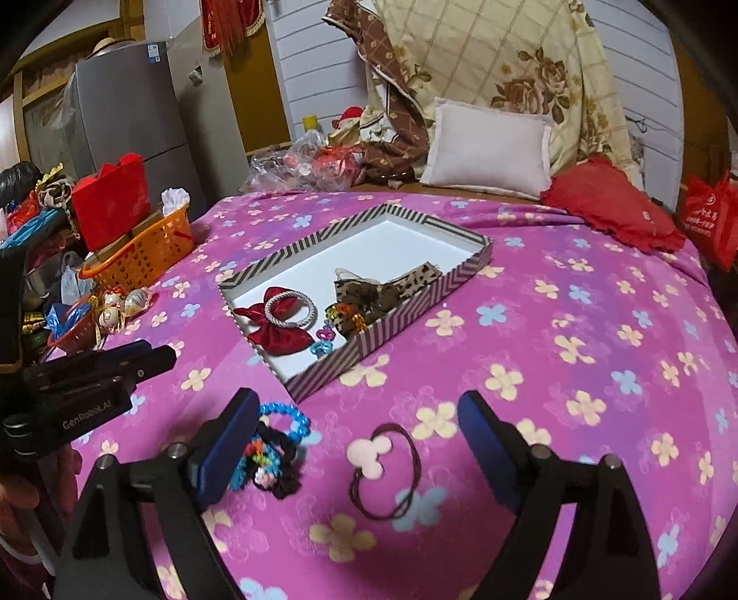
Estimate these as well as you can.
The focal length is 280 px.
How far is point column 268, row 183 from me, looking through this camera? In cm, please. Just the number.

82.6

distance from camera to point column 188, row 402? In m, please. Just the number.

0.265

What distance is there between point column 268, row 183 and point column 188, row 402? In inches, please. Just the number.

30.7

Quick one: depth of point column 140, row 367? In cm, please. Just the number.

14.2

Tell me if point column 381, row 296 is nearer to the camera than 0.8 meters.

yes

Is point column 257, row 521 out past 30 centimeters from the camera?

no

